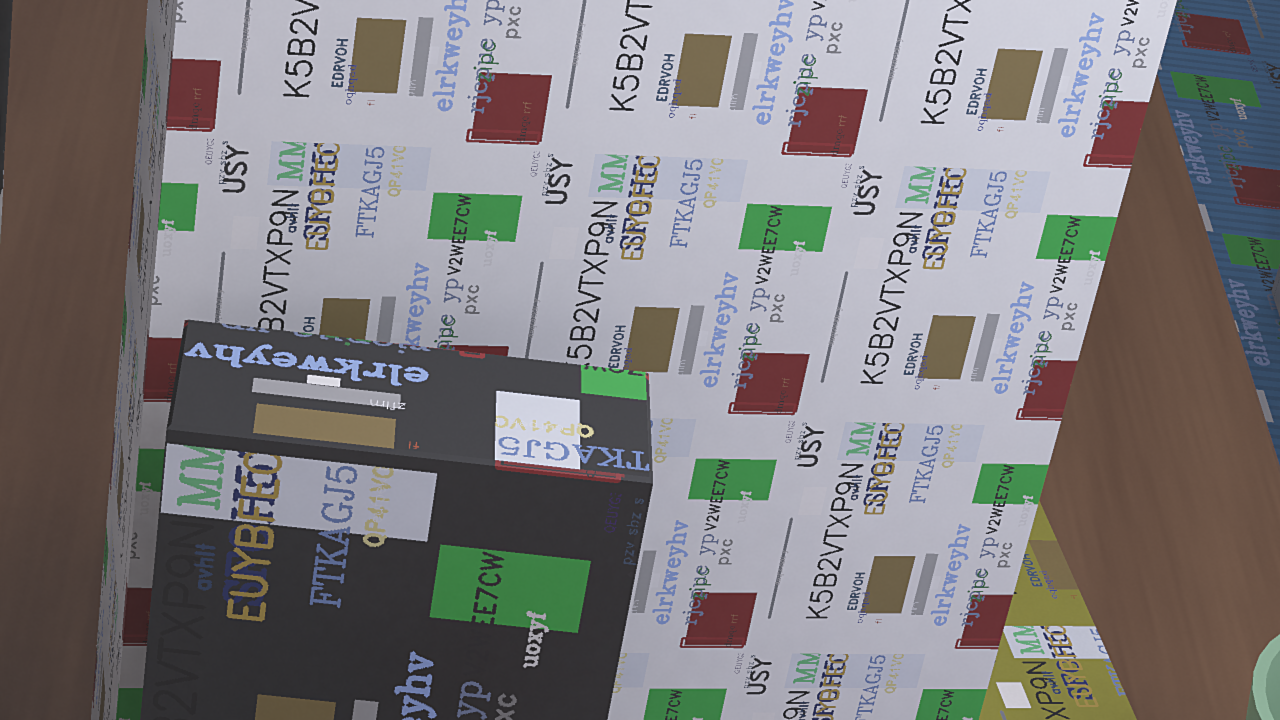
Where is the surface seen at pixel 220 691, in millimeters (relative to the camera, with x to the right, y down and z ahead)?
(-81, 64, 639)

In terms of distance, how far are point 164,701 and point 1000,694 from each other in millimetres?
280

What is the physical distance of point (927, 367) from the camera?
68.6 centimetres

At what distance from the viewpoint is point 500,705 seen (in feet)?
2.107

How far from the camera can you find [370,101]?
0.625 m

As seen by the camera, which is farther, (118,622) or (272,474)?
(118,622)

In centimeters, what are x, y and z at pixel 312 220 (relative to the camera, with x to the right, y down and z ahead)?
(-6.3, -2.7, 63.9)

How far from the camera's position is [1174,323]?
3.461 ft

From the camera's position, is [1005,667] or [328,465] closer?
[328,465]

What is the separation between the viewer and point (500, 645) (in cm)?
63.4

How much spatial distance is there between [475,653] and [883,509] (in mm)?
112

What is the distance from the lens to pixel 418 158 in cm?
63.5

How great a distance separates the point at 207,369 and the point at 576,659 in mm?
90

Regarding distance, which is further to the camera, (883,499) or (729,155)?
(883,499)

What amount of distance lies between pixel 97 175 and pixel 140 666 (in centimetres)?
36.2

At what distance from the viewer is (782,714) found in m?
0.735

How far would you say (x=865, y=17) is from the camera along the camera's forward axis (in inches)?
24.97

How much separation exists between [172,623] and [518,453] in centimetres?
7.6

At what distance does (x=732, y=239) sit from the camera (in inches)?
25.93

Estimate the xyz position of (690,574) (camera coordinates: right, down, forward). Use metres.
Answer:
(0.011, 0.046, 0.707)

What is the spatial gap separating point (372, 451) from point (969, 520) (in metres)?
0.160

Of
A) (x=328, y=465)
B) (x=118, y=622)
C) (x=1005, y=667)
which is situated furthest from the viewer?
(x=1005, y=667)

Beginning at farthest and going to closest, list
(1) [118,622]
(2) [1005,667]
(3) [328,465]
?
1. (2) [1005,667]
2. (1) [118,622]
3. (3) [328,465]
